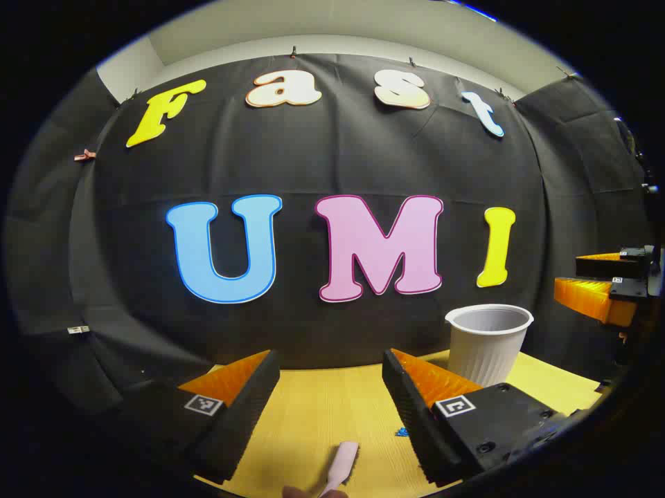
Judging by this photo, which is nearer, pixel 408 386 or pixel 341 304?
pixel 408 386

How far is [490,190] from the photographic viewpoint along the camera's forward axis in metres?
0.487

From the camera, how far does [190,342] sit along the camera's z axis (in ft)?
1.595

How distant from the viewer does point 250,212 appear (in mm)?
453

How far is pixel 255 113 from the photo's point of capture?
472 mm

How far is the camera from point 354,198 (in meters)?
0.465

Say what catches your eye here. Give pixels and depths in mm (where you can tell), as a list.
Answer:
- yellow desktop (314, 408): 421 mm
- bin (488, 342): 316 mm
- pale pink broom handle (342, 467)
- blue scrap (401, 432)

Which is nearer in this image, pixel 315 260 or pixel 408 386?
pixel 408 386

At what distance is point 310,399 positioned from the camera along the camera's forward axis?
46.1 centimetres

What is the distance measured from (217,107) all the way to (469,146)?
0.761 m

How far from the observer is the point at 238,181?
455 millimetres

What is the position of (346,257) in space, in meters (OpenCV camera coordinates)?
(0.031, 0.021, 0.482)

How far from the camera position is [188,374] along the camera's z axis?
1.611ft

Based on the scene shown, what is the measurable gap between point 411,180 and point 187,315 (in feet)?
2.238

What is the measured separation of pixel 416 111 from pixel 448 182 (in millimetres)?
262

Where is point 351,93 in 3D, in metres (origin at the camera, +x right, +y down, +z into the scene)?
(0.058, -0.512, 0.488)

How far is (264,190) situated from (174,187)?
0.262 m
